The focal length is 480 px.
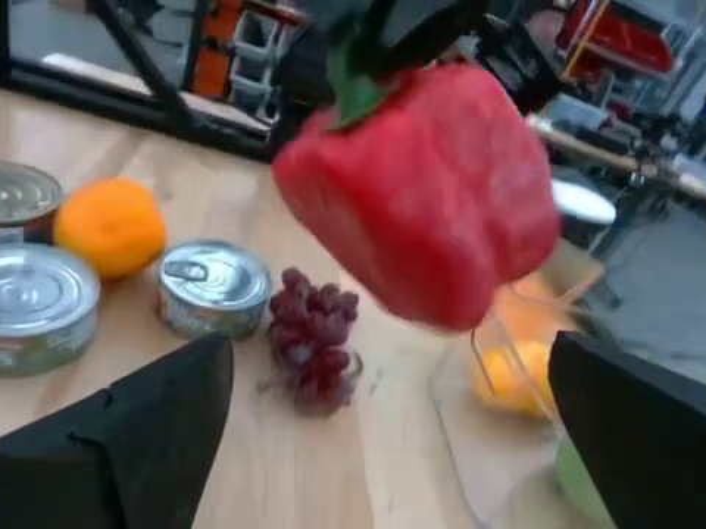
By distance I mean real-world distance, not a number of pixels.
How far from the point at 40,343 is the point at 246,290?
13.4 cm

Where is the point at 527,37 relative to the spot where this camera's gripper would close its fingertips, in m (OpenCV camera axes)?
(0.067, -0.117, 0.097)

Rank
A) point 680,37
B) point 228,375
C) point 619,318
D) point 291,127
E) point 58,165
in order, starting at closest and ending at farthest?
point 228,375 → point 58,165 → point 291,127 → point 619,318 → point 680,37

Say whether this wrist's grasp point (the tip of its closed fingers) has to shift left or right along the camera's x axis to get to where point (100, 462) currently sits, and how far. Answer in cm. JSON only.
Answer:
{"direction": "left", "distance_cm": 3.9}

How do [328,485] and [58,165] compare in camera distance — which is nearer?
[328,485]

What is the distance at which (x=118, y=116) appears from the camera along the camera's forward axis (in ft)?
1.89

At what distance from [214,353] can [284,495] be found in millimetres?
210

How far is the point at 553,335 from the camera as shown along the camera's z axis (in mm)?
518

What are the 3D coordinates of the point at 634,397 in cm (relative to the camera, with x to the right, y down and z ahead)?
(4.6, 2.2, 7.8)

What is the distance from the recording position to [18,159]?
17.41 inches

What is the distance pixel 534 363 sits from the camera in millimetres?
367

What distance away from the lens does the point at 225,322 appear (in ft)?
1.09

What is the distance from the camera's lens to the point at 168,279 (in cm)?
33.1

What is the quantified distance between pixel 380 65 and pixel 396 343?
308mm

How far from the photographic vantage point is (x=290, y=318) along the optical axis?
1.108 ft

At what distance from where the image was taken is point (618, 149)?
2.37m

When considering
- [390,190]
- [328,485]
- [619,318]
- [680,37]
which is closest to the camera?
[390,190]

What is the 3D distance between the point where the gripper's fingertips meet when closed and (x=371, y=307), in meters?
0.34

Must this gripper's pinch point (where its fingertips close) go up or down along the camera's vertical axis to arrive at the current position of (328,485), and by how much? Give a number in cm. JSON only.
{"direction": "down", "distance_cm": 11.4}

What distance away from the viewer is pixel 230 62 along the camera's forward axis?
2347 millimetres

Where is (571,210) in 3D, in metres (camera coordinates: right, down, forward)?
(0.879, -0.216, 1.923)

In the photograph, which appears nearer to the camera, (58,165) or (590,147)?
(58,165)

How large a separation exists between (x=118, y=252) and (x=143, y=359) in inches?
3.08

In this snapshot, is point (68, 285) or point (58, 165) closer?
point (68, 285)

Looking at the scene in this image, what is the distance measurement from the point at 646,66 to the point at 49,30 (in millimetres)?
4169

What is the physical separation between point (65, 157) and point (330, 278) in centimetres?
29.5

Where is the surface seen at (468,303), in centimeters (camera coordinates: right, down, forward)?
(3.3, 1.1, 13.8)
